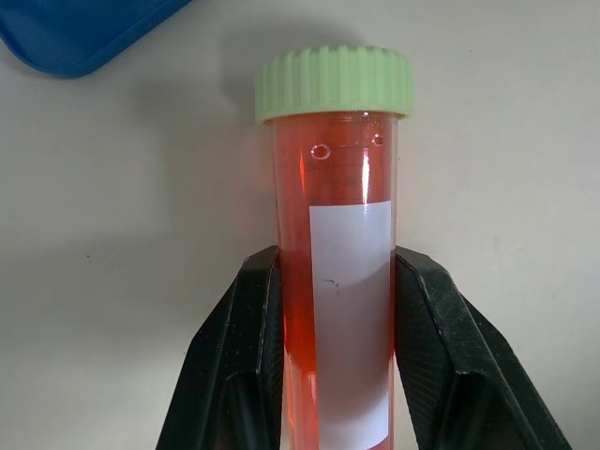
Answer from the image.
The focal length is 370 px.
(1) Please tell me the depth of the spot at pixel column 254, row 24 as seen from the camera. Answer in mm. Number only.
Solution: 96
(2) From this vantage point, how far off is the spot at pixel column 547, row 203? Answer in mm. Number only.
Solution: 102
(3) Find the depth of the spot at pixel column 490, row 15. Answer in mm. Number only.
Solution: 95
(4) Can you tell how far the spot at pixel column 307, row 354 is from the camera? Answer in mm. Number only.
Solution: 86
